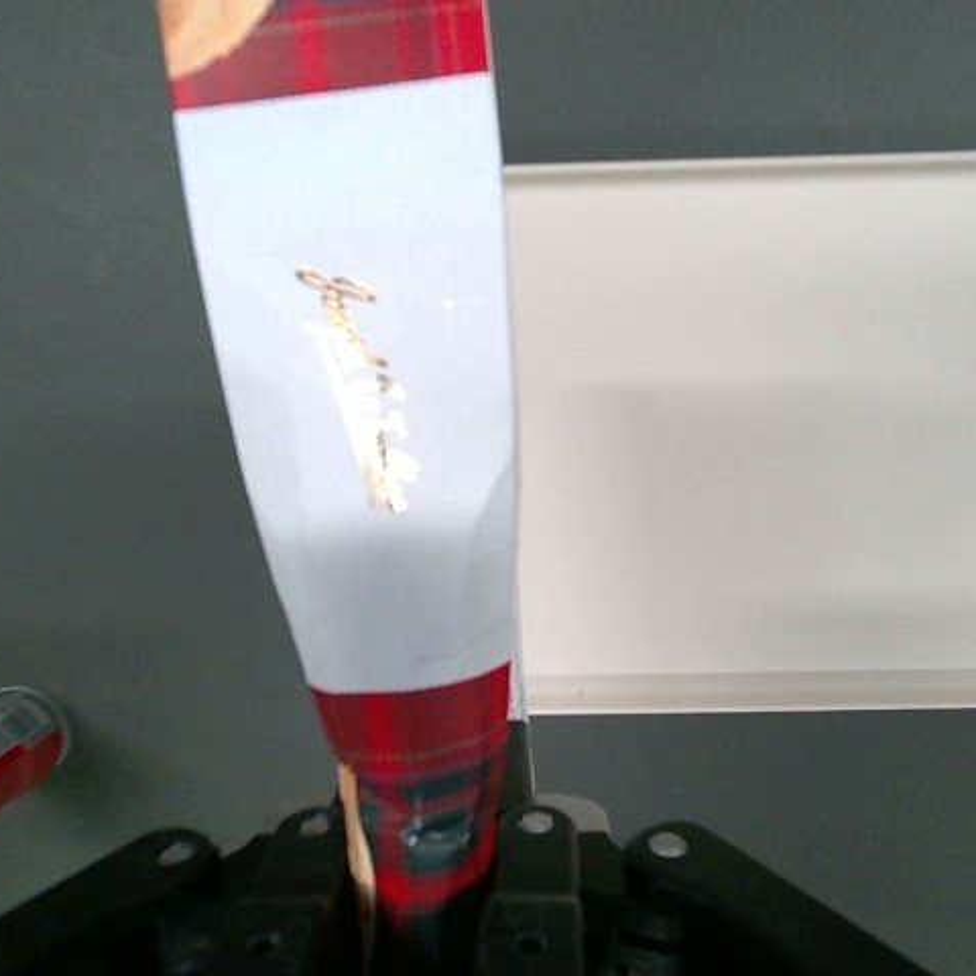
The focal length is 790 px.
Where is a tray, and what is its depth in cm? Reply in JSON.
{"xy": [812, 381], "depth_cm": 39.7}
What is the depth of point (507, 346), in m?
0.090
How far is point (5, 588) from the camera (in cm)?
43.3
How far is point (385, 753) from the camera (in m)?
0.099
